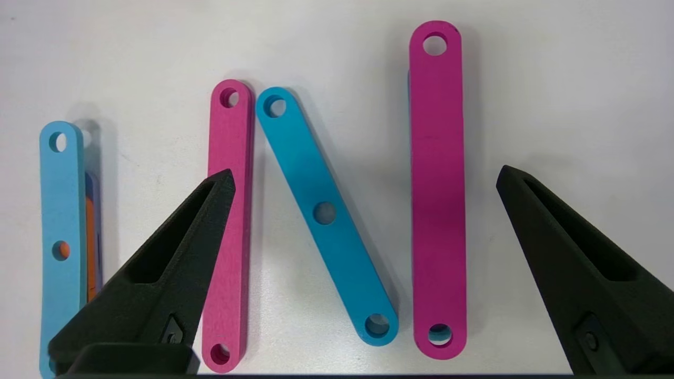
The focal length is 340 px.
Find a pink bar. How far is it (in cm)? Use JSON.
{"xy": [436, 91], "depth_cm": 13.3}
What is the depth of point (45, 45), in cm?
17.3
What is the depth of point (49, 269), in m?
0.156
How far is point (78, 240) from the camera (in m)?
0.154
